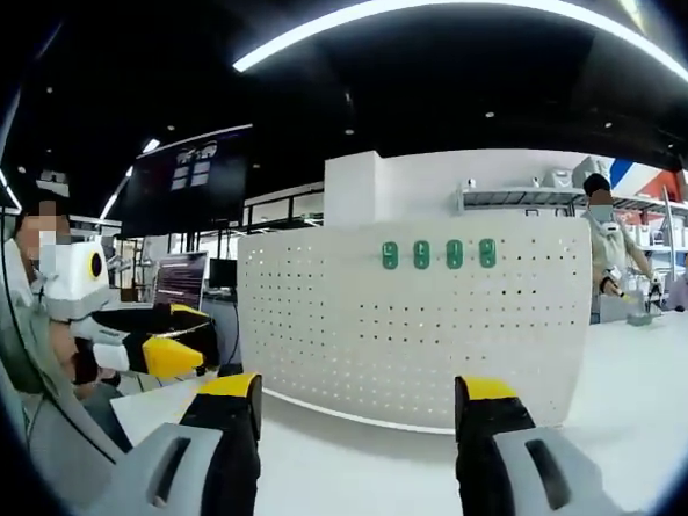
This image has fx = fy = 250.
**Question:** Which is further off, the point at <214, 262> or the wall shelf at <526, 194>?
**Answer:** point at <214, 262>

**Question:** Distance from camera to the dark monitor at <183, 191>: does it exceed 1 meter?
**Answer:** No.

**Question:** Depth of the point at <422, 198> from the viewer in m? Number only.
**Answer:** 2.770

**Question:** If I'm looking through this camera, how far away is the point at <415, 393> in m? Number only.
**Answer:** 0.355

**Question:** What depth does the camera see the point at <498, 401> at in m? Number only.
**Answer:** 0.072

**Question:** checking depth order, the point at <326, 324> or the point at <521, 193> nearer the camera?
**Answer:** point at <326, 324>

